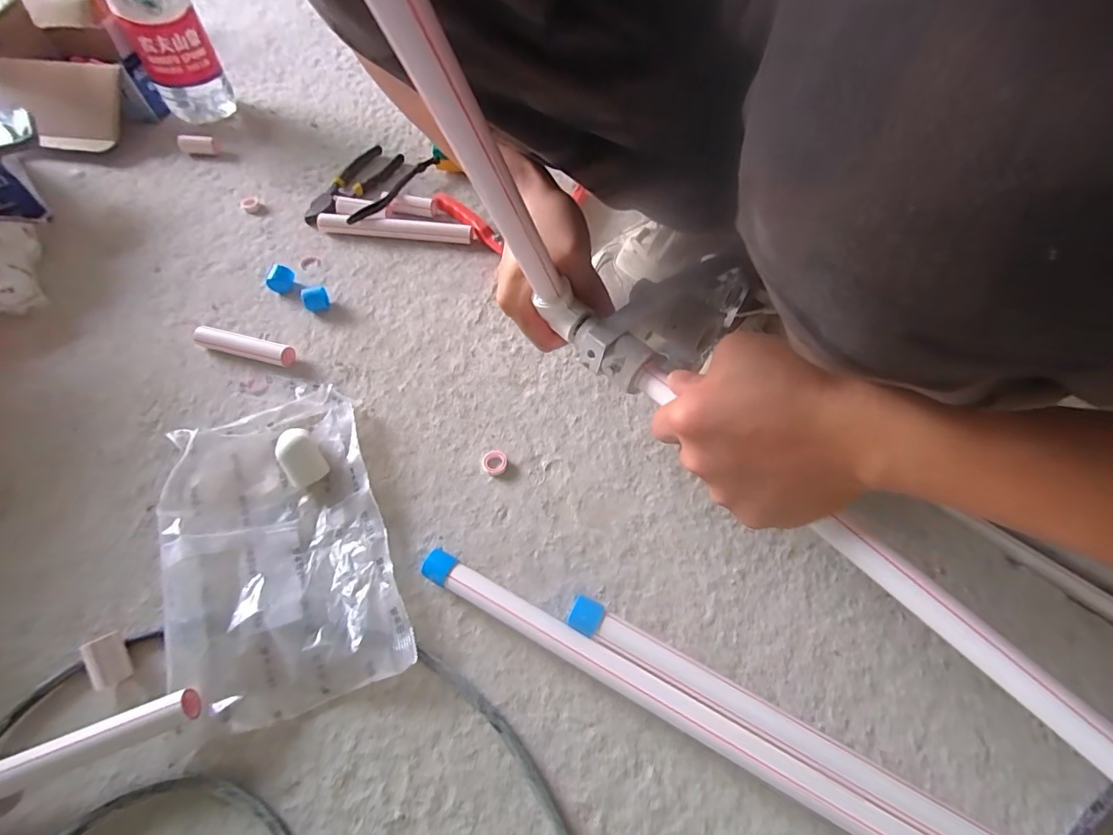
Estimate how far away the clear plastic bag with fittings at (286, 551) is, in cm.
37.7
